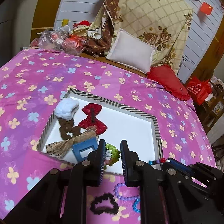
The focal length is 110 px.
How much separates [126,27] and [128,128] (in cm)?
95.5

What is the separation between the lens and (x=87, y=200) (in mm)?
168

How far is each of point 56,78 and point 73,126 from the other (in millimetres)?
270

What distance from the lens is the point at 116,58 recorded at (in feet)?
2.64

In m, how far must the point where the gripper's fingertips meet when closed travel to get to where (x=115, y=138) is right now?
0.18

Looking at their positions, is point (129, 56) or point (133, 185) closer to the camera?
point (133, 185)

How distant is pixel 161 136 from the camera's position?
0.37 m

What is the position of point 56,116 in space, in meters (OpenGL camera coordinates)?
(-0.154, -0.012, -0.263)

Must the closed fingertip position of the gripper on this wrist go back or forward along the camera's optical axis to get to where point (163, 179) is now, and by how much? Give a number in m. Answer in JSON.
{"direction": "back", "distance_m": 0.069}

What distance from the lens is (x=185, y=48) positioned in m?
0.85

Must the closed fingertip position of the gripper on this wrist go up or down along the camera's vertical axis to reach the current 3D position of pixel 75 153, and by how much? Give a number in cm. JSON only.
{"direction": "down", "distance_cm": 5.2}

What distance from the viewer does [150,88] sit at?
605mm

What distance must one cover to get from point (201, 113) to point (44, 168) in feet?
4.81

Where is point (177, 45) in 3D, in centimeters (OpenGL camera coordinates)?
(63.3, 65.6, -73.7)

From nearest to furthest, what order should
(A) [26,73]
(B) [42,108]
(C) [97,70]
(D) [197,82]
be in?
(B) [42,108], (A) [26,73], (C) [97,70], (D) [197,82]

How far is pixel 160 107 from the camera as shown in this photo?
515mm

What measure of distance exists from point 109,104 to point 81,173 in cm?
30.8

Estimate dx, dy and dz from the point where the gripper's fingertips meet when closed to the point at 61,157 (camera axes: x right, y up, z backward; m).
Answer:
(-0.111, -0.057, -0.064)

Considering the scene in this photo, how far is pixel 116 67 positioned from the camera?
648mm

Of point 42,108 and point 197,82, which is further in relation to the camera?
point 197,82

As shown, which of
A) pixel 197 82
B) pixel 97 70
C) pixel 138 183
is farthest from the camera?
pixel 197 82

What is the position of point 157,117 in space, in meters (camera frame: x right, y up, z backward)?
(0.204, -0.023, -0.445)

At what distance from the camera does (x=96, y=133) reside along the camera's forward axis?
0.924 feet

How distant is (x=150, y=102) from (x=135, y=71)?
42.5cm

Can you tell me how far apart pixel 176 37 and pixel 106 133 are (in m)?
1.07

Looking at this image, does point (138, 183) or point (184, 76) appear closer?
point (138, 183)

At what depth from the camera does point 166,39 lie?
2.455ft
